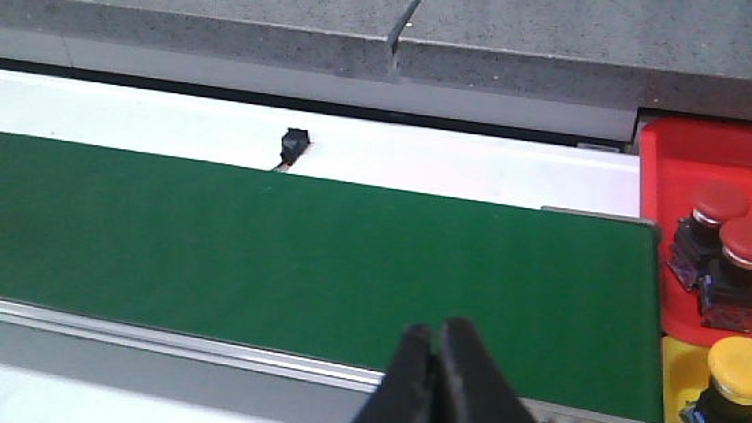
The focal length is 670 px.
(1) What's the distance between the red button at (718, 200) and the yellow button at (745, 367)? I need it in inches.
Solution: 5.2 inches.
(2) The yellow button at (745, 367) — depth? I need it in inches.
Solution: 13.8 inches.
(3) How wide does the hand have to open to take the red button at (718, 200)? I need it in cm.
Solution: 3.4 centimeters.
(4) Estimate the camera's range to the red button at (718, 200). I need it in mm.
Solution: 449 millimeters.
